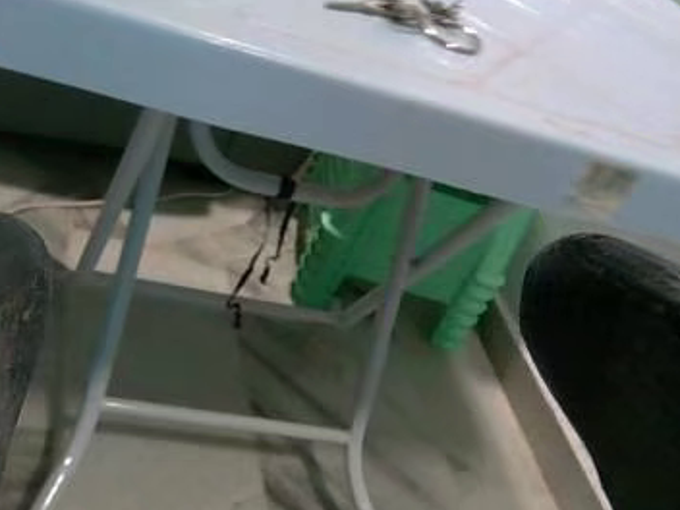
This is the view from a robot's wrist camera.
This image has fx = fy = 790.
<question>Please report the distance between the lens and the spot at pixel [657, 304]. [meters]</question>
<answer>0.08</answer>
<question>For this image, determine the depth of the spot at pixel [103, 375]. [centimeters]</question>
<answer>92</answer>
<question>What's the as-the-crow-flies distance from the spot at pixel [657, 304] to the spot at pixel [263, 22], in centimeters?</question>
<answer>35</answer>
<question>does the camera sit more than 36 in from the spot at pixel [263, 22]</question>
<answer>no</answer>
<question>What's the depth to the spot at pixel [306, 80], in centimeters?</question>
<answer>36</answer>
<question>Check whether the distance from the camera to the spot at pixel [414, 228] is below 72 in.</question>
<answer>yes</answer>
